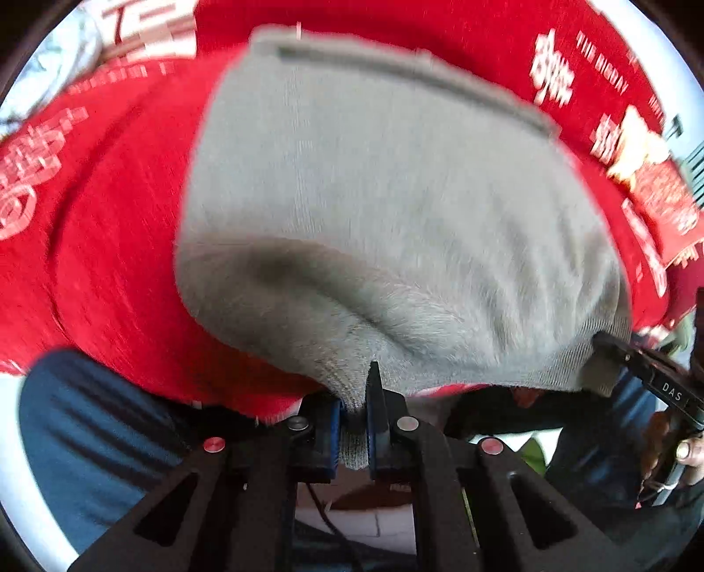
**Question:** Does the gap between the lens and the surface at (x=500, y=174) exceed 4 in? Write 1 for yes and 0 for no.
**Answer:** 1

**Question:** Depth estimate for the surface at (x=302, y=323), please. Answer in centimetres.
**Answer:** The surface at (x=302, y=323) sits about 10.2 cm away.

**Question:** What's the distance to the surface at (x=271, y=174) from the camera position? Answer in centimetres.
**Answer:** About 14.0 cm from the camera.

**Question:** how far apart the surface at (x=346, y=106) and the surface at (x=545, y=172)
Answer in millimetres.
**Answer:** ~201 mm

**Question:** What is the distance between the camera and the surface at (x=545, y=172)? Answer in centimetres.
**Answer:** Its depth is about 20.0 cm.

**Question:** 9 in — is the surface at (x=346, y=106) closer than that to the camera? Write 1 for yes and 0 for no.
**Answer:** 1

